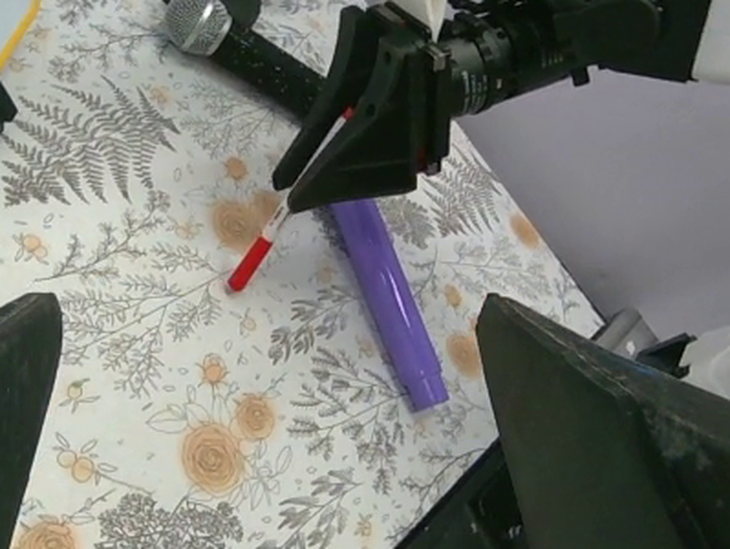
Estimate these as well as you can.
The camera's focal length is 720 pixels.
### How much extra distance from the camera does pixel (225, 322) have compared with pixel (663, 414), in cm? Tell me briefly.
Pixel (225, 322) is farther by 37.4 centimeters.

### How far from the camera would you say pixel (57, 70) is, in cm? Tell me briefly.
Roughly 47.5 centimeters from the viewpoint.

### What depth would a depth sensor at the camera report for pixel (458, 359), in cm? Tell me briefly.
Around 59.9 centimeters.

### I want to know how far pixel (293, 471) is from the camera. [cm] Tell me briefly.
Pixel (293, 471) sits about 44.4 centimeters away.

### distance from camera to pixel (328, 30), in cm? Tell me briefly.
Approximately 73.2 centimeters.

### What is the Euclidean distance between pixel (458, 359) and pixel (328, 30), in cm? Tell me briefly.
Somewhere around 36.5 centimeters.

